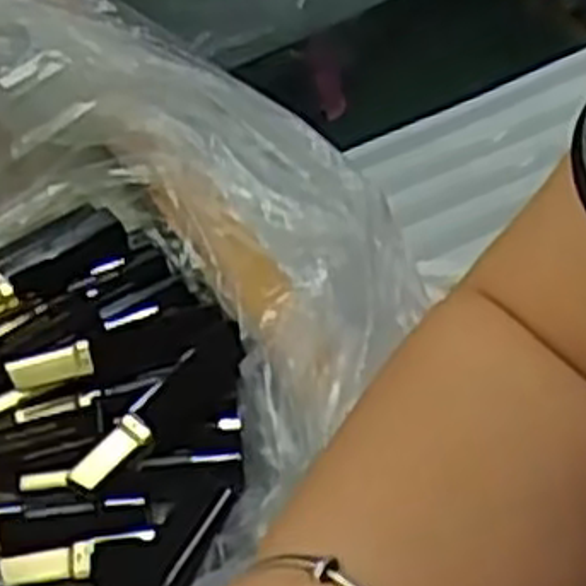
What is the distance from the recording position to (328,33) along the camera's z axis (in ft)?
4.74

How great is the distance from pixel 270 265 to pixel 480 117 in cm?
41.7

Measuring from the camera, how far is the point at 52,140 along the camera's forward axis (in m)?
0.51

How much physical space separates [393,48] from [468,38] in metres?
0.16

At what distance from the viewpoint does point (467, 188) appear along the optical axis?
0.79 meters

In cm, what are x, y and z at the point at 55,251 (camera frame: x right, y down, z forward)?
(-10.3, -1.8, 50.6)

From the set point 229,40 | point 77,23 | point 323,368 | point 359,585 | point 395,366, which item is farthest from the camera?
point 229,40

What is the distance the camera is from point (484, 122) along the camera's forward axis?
82.7 centimetres

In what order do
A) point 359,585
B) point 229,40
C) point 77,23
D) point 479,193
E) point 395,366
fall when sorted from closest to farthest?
point 359,585 → point 395,366 → point 77,23 → point 479,193 → point 229,40

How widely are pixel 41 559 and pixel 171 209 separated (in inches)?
6.10

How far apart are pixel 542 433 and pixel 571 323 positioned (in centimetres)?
3.4

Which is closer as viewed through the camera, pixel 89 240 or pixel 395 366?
pixel 395 366

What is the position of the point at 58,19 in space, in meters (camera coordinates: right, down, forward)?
(-0.103, -0.120, 0.502)

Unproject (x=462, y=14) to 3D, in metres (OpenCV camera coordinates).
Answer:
(0.237, -0.389, 1.615)

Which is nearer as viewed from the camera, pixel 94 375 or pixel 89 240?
pixel 94 375

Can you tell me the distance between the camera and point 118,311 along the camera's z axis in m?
0.48

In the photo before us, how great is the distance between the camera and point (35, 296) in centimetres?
48.6

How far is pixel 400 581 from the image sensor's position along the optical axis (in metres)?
0.32

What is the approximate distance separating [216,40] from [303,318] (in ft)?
3.17

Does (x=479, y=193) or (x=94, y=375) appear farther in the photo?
(x=479, y=193)

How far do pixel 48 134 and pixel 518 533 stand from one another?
0.902 ft

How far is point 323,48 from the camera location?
1.46m

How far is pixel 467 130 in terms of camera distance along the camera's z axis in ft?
2.70
